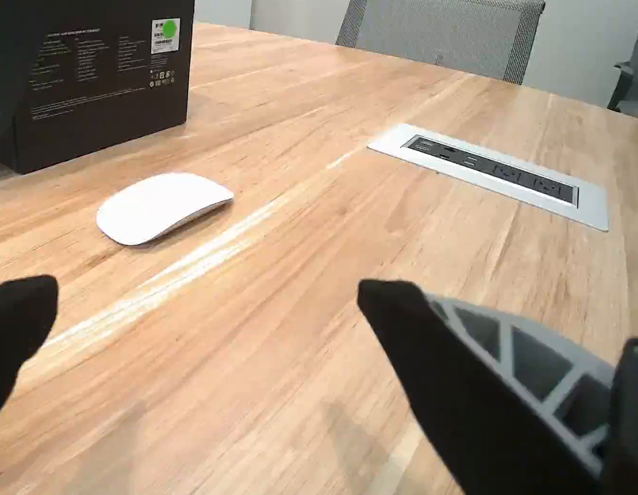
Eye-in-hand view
In camera coordinates, point (376, 410) has a depth of 24 centimetres.
Point (433, 77) and point (593, 196) sit about 47 centimetres from each other.
The z-distance from the camera to point (433, 77) is 90 centimetres.
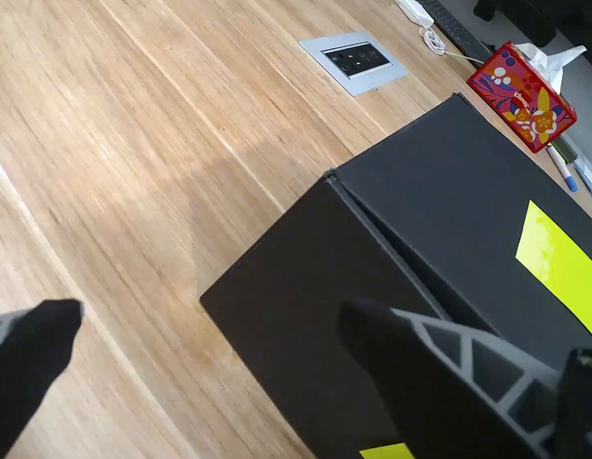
In camera coordinates, point (413, 130) has a depth of 25 centimetres.
Point (413, 130) and point (241, 226) sit about 16 centimetres from each other.
The z-distance from the camera to point (87, 302) is 23 centimetres.
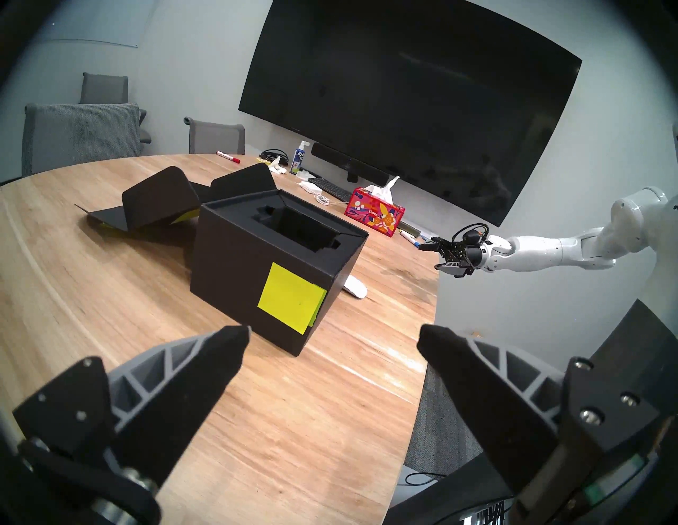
In camera coordinates, point (527, 331) has a depth of 150 centimetres.
Point (264, 433) and point (391, 244) sit about 85 centimetres from each other.
The z-distance from the camera to point (211, 229) is 34 centimetres.
